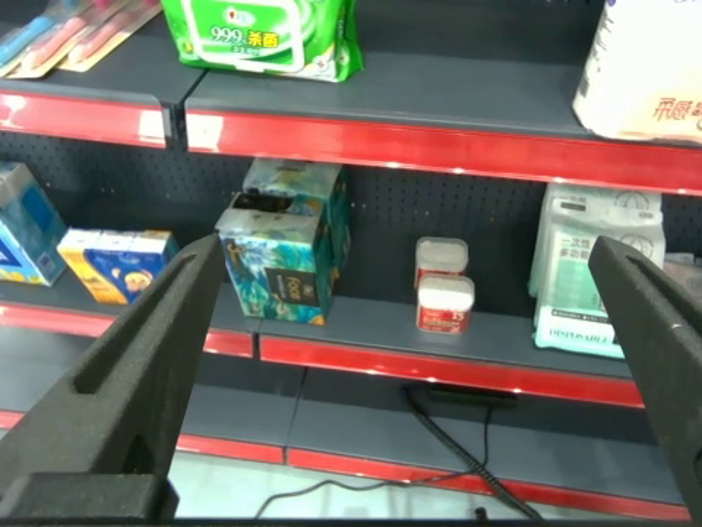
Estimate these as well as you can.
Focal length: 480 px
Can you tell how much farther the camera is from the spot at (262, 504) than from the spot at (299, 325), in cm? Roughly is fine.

23 centimetres

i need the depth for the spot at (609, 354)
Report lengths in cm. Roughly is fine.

69 centimetres

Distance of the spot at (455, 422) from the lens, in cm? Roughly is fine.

100 centimetres

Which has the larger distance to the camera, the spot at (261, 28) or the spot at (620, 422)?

the spot at (620, 422)

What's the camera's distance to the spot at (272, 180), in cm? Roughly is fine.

70 centimetres

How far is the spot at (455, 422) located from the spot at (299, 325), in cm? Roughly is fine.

46 centimetres

